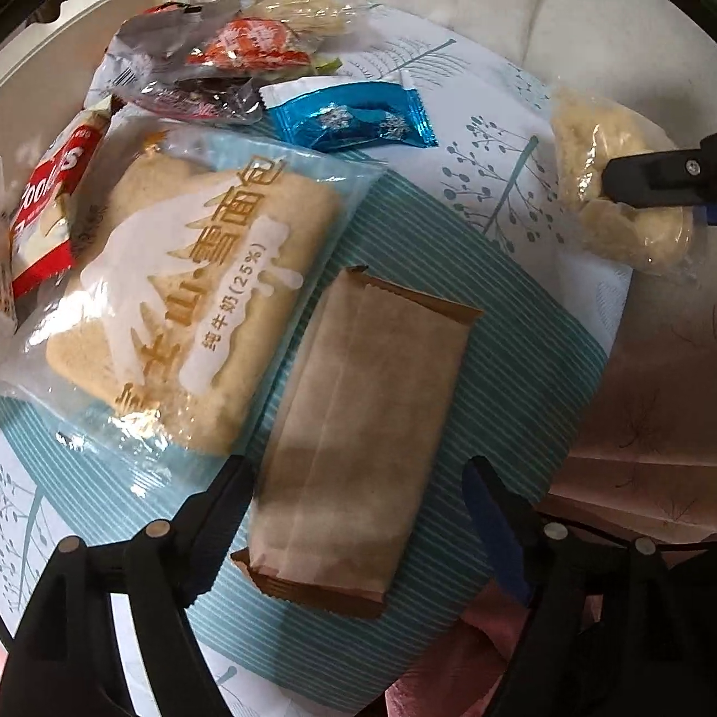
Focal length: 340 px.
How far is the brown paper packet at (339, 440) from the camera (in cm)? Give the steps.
True size ≈ 7.5 cm
Opposite edges: (276, 420), (430, 469)
Apparent size = √((430 - 276)² + (469 - 420)²) = 162 px
Distance = focal length · true size / apparent size = 340 · 7.5 / 162 = 15.7 cm
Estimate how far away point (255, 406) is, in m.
0.153
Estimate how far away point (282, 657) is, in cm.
14.3
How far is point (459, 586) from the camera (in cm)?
16.1
